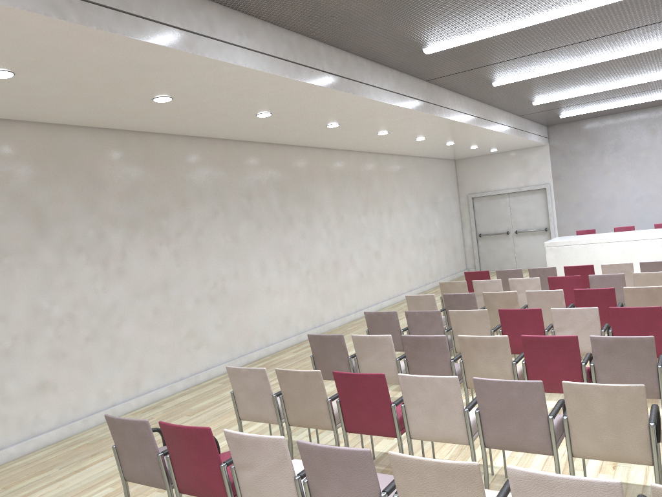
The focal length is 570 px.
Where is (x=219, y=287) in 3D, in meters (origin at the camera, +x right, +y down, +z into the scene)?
(-1.67, 0.58, 8.59)

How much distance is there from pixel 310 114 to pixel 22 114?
3464 mm

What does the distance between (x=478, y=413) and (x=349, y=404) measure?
100 centimetres

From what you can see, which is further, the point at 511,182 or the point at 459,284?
the point at 511,182

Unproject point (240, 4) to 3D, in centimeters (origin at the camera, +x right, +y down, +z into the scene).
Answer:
(-79, -214, 501)

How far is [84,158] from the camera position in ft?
22.5

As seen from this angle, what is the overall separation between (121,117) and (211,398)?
3.57 m

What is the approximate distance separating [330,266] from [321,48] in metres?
5.51

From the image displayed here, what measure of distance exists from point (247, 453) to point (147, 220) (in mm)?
4966

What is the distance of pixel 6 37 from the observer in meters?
3.85

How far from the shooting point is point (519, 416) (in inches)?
144

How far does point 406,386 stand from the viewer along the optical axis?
4.06m

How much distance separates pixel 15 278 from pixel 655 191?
579 inches

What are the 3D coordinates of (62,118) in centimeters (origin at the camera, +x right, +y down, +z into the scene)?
(-296, -143, 632)

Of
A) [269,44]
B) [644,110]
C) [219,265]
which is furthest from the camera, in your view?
[644,110]

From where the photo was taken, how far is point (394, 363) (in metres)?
5.53

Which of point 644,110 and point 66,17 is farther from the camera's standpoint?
point 644,110

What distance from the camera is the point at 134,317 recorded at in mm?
7273

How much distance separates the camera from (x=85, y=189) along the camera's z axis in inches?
269

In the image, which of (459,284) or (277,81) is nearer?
(277,81)

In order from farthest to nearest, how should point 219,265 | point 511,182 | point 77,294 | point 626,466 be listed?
1. point 511,182
2. point 219,265
3. point 77,294
4. point 626,466

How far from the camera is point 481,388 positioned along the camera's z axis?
376 centimetres

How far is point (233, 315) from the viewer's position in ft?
28.9
